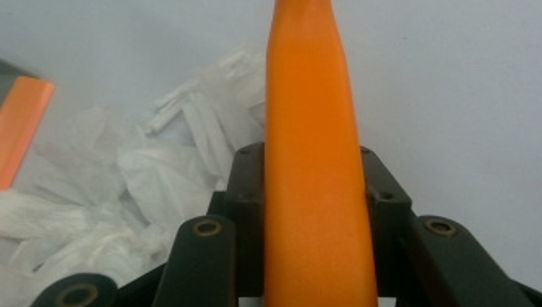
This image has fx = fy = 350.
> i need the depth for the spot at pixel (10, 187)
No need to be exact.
approximately 16 centimeters
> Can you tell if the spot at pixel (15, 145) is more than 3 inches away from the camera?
yes
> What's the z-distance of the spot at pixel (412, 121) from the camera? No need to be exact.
approximately 17 centimeters
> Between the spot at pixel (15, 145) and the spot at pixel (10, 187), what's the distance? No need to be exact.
approximately 2 centimeters
